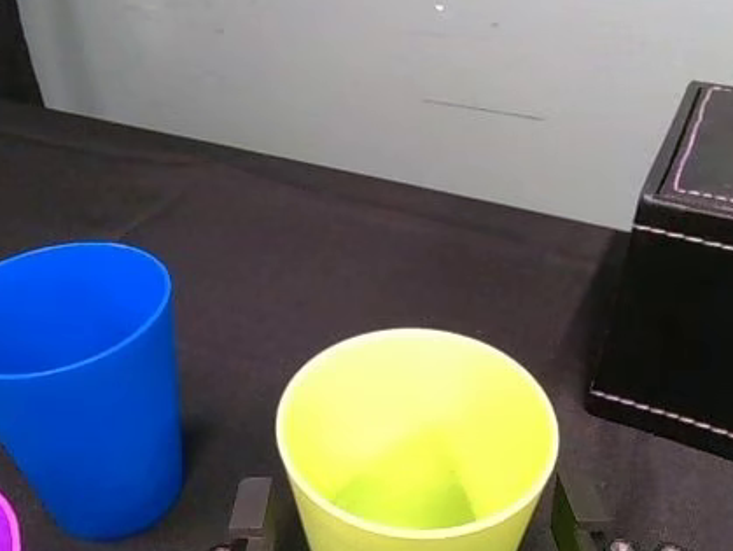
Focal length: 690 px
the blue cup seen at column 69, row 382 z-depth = 0.172 m
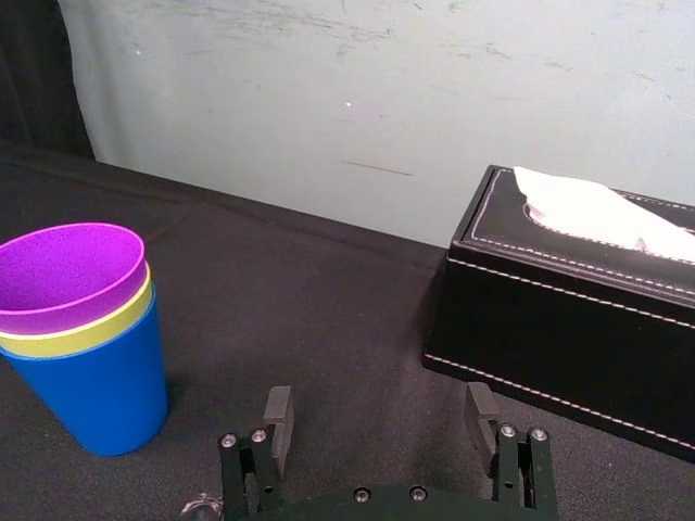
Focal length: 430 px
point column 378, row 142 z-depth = 0.636 m
